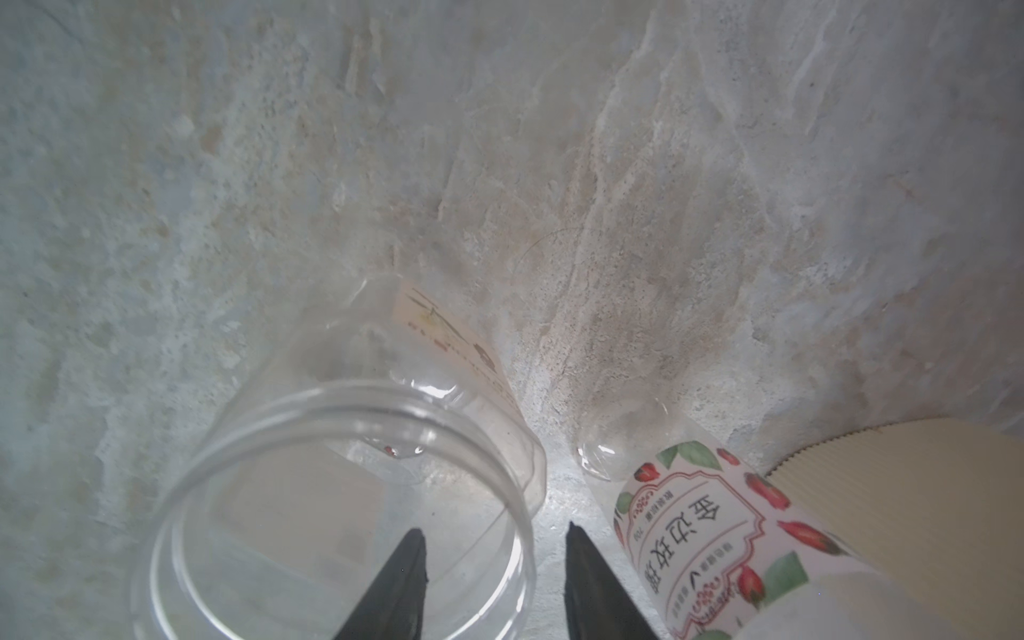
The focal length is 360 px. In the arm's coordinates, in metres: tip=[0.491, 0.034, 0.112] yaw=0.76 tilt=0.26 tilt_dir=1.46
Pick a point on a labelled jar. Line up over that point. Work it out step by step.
Labelled jar: pixel (715, 532)
Where the gripper would land: (460, 382)
Gap right in the image: about 0.075 m
Gap up in the image: about -0.019 m
Image right, in the arm's axes = (cos(yaw), sin(yaw)) = (cos(0.76), sin(0.76)) = (0.725, 0.689)
Image up, in the arm's axes = (-sin(yaw), cos(yaw)) = (-0.689, 0.725)
Move = gap right * image right + gap up * image up = 0.075 * (0.725, 0.689) + (-0.019) * (-0.689, 0.725) = (0.067, 0.038) m
Target = tip + move = (0.491, 0.034) + (0.067, 0.038) = (0.558, 0.072) m
Distance to move = sqrt(0.067^2 + 0.038^2) = 0.077 m
Lined up to begin with (within 0.02 m)? 0.077 >= 0.02, so no
